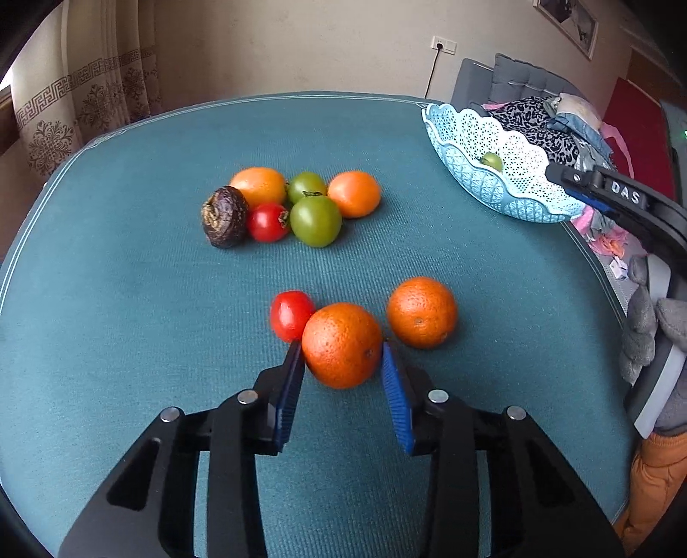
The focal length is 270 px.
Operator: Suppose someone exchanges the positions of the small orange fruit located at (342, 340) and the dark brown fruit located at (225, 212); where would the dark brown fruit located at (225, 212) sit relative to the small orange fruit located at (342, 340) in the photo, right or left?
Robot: right
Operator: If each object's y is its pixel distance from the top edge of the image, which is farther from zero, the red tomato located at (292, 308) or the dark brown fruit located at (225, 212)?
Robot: the red tomato
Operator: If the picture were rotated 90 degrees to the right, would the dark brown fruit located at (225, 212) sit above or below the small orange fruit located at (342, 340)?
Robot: above
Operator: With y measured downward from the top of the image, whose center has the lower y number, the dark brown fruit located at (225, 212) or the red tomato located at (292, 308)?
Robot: the dark brown fruit
